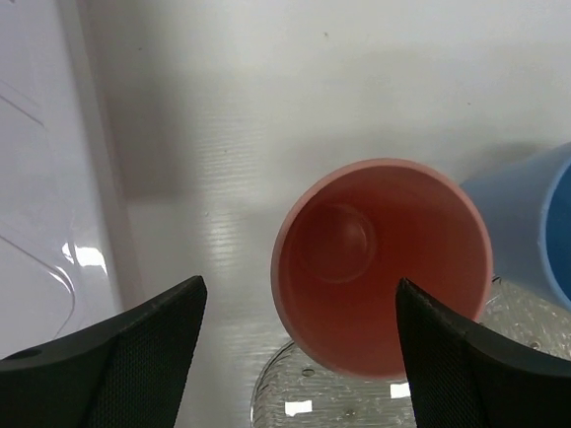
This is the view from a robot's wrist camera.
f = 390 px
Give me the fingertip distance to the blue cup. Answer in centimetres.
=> 10.0
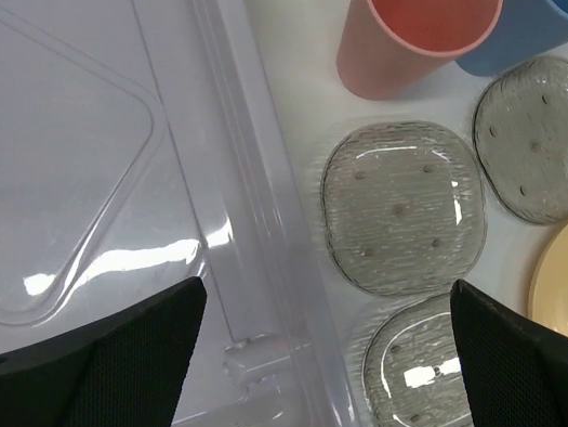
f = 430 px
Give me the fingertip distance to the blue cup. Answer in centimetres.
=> 23.4
